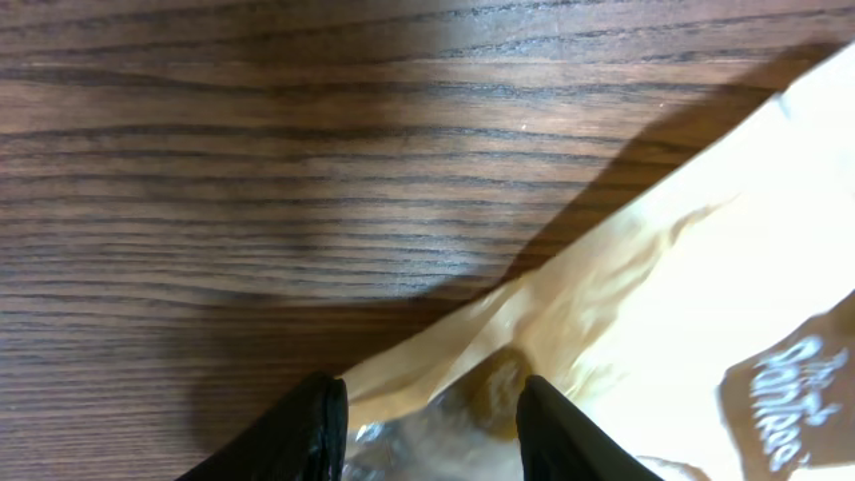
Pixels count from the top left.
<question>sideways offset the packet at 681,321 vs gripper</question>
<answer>Should be 72 mm to the right.</answer>
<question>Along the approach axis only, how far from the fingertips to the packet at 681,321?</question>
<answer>About 29 mm along the axis.</answer>
